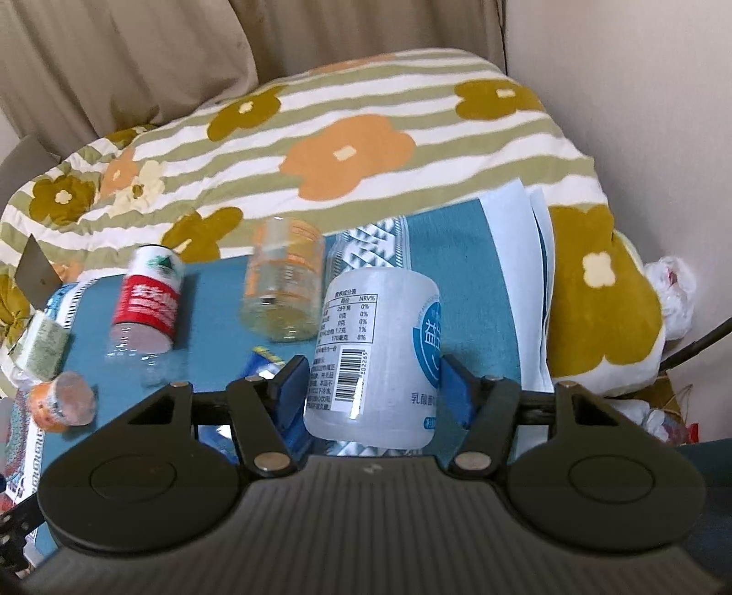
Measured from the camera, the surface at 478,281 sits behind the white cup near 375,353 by 0.133 metres.
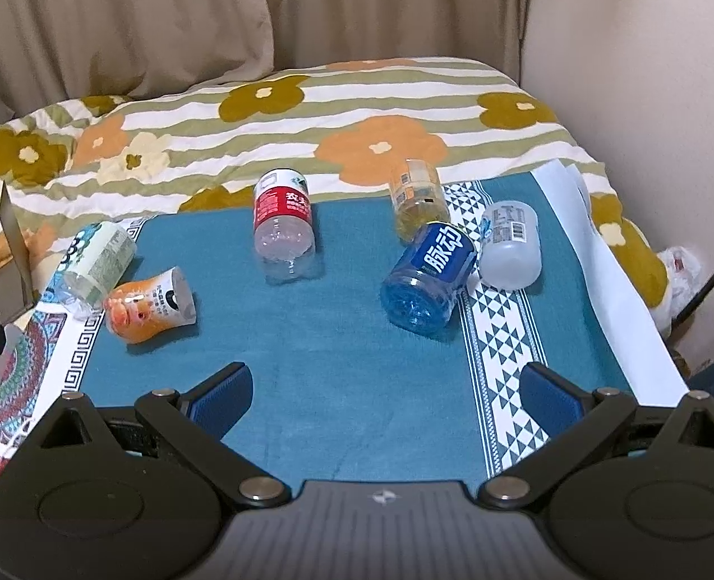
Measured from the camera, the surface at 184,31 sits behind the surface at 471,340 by 0.792 metres.
